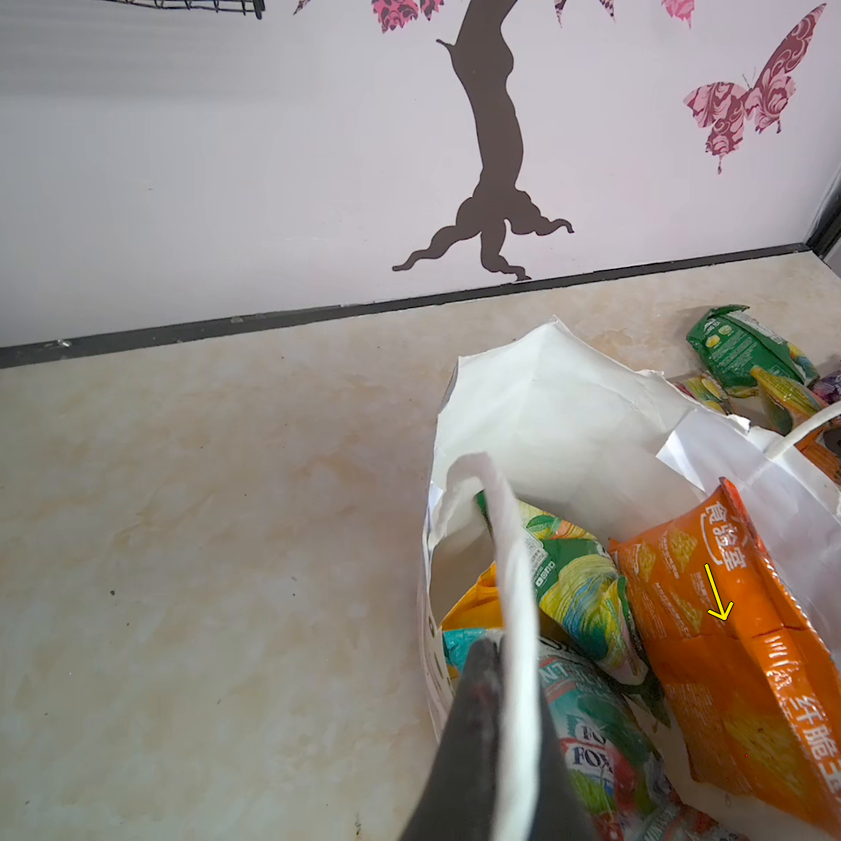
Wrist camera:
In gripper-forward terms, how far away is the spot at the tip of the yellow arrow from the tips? 3.3 inches
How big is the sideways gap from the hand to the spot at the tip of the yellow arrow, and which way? right: 4.1 inches
